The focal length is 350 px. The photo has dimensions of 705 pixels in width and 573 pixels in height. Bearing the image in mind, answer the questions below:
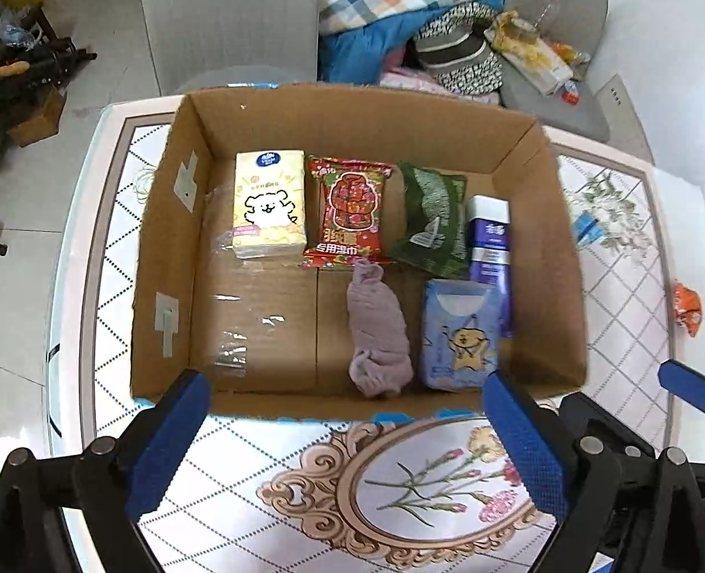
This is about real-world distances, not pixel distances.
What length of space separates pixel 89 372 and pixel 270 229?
0.251m

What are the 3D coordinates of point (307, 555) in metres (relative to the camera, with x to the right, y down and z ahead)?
(-0.044, 0.274, 0.274)

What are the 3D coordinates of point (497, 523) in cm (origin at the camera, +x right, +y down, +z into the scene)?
(16.3, 26.8, 29.9)

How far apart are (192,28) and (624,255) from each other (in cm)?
89.9

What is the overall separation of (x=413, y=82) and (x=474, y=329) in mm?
795

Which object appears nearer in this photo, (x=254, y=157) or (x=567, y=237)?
(x=567, y=237)

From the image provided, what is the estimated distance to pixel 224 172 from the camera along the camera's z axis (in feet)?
1.069

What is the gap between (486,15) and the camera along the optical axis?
2.271ft

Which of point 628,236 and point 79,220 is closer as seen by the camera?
point 79,220

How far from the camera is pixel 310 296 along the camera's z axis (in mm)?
315

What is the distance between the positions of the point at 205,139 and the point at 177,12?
512 mm

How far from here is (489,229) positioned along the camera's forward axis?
321 mm

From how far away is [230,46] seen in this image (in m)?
0.598

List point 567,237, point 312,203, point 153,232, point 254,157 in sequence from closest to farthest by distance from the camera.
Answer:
point 153,232 < point 567,237 < point 254,157 < point 312,203

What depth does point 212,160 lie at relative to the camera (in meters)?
0.325

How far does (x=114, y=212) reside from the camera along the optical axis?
315mm

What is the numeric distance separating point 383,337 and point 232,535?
255 mm

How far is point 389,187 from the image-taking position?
34.4cm

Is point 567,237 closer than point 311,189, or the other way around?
point 567,237

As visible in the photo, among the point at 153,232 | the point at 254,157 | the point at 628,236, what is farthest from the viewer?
the point at 628,236

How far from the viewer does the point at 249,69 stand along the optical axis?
66.3 cm

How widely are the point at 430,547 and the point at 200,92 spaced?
0.490m

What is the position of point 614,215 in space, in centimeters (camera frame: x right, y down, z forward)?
(38.3, -9.9, 39.3)
